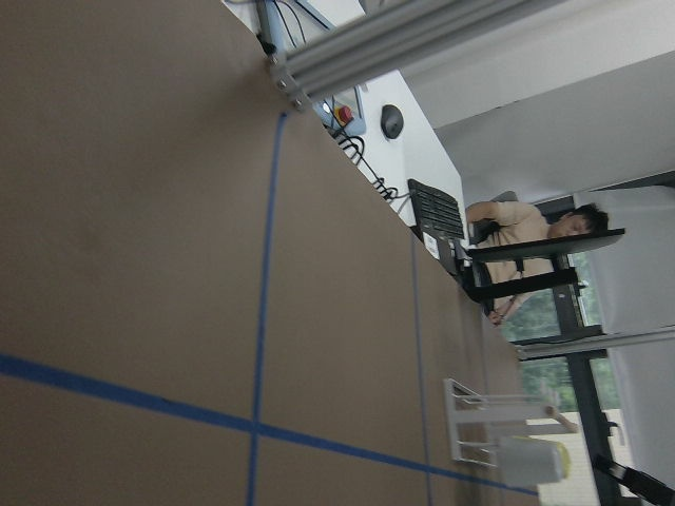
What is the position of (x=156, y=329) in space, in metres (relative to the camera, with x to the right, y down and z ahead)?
(-0.131, 0.053, 0.353)

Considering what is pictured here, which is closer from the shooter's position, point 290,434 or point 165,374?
point 165,374

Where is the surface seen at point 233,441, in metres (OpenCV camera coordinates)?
(-0.084, 0.149, 0.394)

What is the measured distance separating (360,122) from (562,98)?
169.6cm

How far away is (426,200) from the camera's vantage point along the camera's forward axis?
52.84 inches

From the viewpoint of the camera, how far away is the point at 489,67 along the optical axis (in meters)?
2.430

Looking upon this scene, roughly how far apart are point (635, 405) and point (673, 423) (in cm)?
16.8

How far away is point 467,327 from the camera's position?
42.91 inches

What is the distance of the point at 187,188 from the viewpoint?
41.1 centimetres

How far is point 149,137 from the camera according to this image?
0.385 metres

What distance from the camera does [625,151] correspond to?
8.590ft

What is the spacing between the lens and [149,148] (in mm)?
383

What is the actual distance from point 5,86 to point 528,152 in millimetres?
2680

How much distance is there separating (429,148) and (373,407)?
110.9 cm

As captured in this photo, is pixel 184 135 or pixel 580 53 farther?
pixel 580 53

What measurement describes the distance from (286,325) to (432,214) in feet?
3.107

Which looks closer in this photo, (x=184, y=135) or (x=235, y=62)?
(x=184, y=135)

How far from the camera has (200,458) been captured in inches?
14.25

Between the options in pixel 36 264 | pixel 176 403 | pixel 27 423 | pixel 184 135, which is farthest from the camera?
pixel 184 135

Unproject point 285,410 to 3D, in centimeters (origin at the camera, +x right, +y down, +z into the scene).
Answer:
(-5.0, 14.6, 46.1)

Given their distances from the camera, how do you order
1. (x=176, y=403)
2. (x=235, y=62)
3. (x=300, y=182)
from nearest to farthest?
1. (x=176, y=403)
2. (x=235, y=62)
3. (x=300, y=182)

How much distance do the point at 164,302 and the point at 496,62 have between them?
245.8 cm

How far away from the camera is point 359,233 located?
695mm
